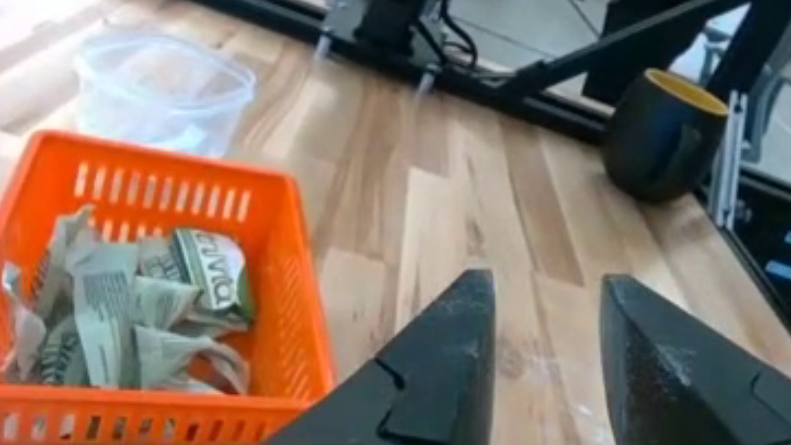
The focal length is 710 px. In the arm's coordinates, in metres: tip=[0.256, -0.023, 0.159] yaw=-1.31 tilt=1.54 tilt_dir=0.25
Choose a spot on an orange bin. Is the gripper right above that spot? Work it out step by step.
Orange bin: at (152, 191)
Spot straight below the gripper: below the image
Error right in the image ≈ -0.130 m
Error up in the image ≈ 0.200 m
Image right, in the arm's axes = (cos(yaw), sin(yaw)) = (cos(-1.31), sin(-1.31)) = (0.258, -0.966)
Image up, in the arm's axes = (-sin(yaw), cos(yaw)) = (0.966, 0.258)
Move = error right × image right + error up × image up = -0.130 × (0.258, -0.966) + 0.200 × (0.966, 0.258) = (0.160, 0.177) m
Goal = tip + move = (0.256, -0.023) + (0.160, 0.177) = (0.416, 0.154) m
Length of the move = √(0.160² + 0.177²) = 0.239 m
Lined up (within 0.02 m)? 0.239 ≥ 0.02, so no
